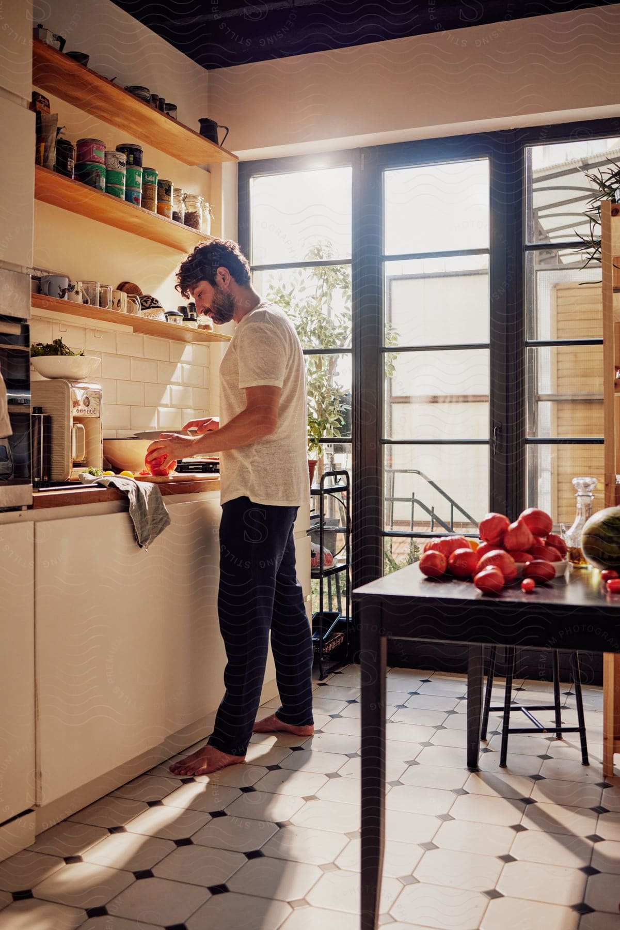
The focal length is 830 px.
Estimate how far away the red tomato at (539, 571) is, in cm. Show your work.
Edges: (522, 572), (556, 572)
Real span: about 6.6 cm
Span in the image = 556 - 522 = 34 px
Depth = focal length * real span / span in the image = 830 * 6.6 / 34 = 161.1 cm
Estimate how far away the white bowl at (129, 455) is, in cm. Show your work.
Edges: (102, 445), (149, 445)
Real span: about 16.5 cm
Span in the image = 149 - 102 = 47 px
Depth = focal length * real span / span in the image = 830 * 16.5 / 47 = 291.4 cm
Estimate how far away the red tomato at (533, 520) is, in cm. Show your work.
Edges: (524, 510), (548, 535)
Real span: about 7.8 cm
Span in the image = sqrt((548 - 524)^2 + (535 - 510)^2) = 35 px
Depth = focal length * real span / span in the image = 830 * 7.8 / 35 = 185.0 cm
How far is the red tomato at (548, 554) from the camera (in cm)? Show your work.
Edges: (530, 550), (562, 557)
Real span: about 7.1 cm
Span in the image = sqrt((562 - 530)^2 + (557 - 550)^2) = 33 px
Depth = focal length * real span / span in the image = 830 * 7.1 / 33 = 178.6 cm
